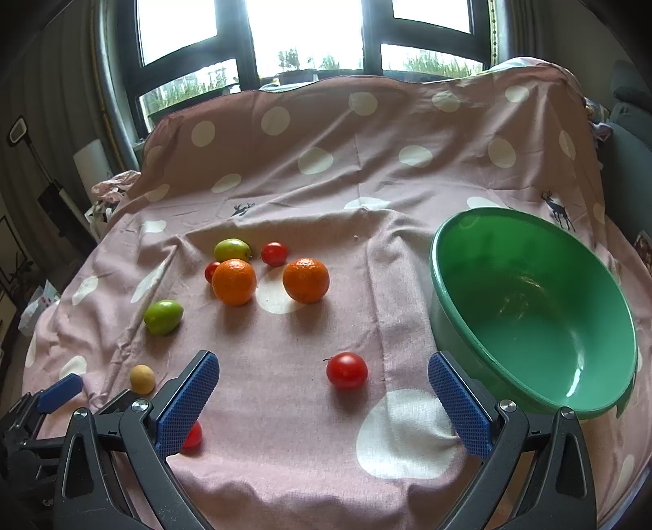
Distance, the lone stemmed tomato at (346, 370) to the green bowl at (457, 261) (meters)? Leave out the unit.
0.145

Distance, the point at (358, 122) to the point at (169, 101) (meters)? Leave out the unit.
1.148

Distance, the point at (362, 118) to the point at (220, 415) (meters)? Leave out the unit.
0.559

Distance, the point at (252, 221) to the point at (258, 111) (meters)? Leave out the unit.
0.345

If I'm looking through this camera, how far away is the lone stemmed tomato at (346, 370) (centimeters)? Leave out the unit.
16.1

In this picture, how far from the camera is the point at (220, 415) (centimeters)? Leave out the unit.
16.3

